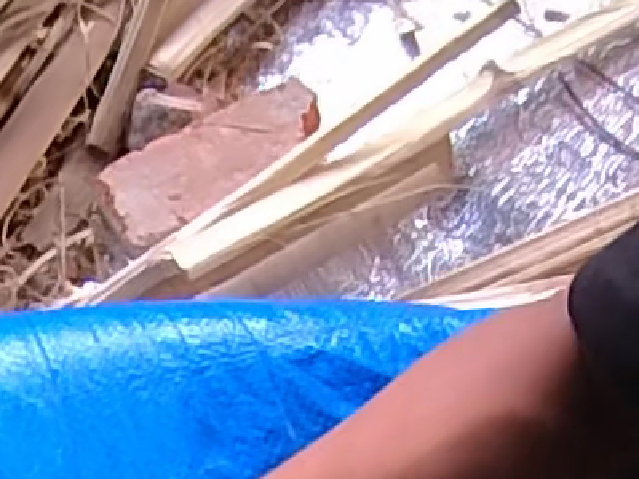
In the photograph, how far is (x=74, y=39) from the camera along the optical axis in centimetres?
67.6

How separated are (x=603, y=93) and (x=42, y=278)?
0.395 m

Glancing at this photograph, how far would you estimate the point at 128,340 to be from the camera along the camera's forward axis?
447 mm

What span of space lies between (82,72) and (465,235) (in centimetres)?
27.8

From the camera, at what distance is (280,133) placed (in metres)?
0.645

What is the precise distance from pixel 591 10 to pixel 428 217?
0.210 m

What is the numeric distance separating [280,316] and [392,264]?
0.183m

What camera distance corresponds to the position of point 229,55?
28.93 inches

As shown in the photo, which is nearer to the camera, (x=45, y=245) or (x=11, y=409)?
(x=11, y=409)

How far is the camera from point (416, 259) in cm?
64.7

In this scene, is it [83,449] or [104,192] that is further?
[104,192]

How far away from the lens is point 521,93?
699mm

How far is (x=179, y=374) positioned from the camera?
43.4cm

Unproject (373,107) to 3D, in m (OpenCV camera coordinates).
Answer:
(0.031, -0.081, 0.634)

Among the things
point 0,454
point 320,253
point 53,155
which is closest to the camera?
point 0,454

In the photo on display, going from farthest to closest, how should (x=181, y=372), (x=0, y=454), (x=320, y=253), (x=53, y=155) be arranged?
1. (x=53, y=155)
2. (x=320, y=253)
3. (x=181, y=372)
4. (x=0, y=454)

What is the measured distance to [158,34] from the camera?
710mm

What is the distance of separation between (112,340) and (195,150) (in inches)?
8.56

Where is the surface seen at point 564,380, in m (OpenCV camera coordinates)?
(0.083, 0.049, 0.360)

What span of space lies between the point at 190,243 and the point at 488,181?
207 mm

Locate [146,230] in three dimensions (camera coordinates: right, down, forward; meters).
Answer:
(-0.106, -0.005, 0.605)

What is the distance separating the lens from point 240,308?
479mm

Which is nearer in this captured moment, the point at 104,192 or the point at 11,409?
the point at 11,409
